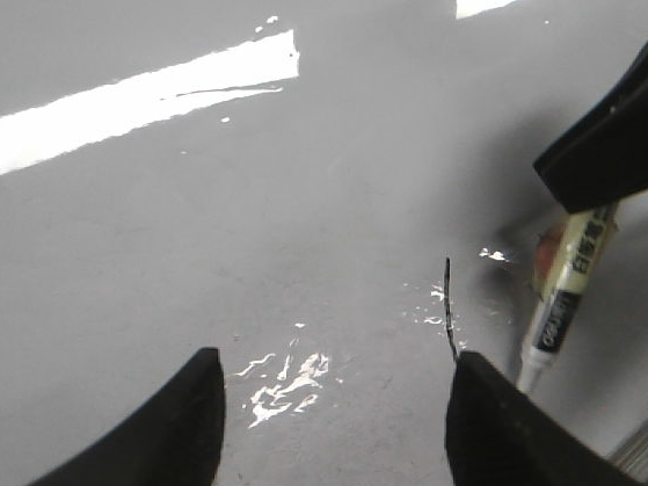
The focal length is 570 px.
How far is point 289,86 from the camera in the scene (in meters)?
0.23

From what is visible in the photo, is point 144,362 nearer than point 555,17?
Yes

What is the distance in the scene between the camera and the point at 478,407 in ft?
0.31

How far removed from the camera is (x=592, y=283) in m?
0.28

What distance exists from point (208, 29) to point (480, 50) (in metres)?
0.13

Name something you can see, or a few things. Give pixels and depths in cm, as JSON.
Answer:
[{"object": "marker", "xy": [563, 297], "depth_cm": 21.9}]

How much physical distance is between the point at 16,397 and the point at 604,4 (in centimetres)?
33.6

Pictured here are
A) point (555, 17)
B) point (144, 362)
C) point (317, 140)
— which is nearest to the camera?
point (144, 362)

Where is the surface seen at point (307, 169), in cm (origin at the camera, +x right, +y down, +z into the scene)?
(-0.6, -2.9, 22.5)

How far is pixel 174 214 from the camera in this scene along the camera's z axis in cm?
20.2

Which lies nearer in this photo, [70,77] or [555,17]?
[70,77]

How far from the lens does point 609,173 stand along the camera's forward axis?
0.20 meters

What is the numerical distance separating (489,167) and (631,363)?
11.6 cm

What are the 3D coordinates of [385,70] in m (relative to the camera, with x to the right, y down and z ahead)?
(0.027, -0.076, 0.249)

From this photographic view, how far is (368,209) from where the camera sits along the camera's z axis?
0.23m

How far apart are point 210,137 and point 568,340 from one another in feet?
0.60

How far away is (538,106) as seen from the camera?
0.917 feet

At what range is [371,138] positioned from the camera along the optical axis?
239 mm
